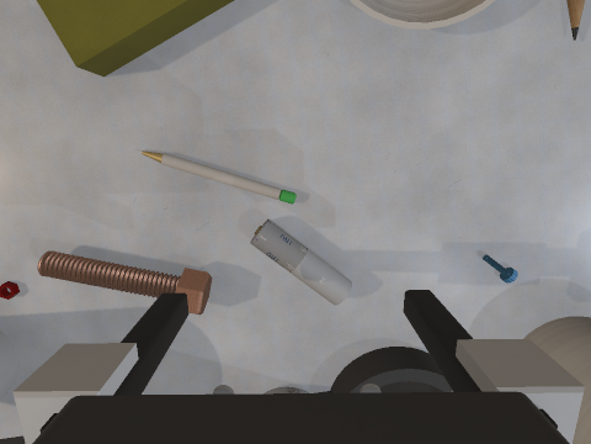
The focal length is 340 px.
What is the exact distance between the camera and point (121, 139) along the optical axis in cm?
20.2

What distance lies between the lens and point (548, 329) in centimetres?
22.2

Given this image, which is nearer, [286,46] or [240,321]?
[286,46]

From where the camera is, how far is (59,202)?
0.689 feet

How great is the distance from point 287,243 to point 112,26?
14.1 centimetres

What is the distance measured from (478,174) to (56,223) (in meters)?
0.262

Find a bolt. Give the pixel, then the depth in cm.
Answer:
[127, 278], 20.1 cm

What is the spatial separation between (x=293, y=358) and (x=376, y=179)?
13.1cm

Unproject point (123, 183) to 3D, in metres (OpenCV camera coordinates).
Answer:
(-0.105, -0.024, 0.208)

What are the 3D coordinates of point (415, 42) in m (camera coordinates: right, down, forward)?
(0.067, -0.100, 0.192)

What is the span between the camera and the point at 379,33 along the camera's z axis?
7.51 inches

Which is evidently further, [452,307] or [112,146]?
[452,307]

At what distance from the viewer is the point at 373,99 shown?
0.198 meters

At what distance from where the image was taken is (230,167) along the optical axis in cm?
20.6

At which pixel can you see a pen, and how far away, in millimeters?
(222, 176), 200 millimeters

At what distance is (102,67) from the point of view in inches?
7.22

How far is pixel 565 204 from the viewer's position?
0.692 feet

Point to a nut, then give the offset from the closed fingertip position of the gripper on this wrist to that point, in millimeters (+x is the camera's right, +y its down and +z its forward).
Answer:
(5, 292), offset (-188, 9, 64)

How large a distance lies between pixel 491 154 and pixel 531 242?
6.2cm

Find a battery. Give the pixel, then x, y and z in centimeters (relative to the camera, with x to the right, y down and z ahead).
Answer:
[302, 263], at (0.4, 2.4, 20.0)

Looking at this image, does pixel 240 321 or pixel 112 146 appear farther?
pixel 240 321
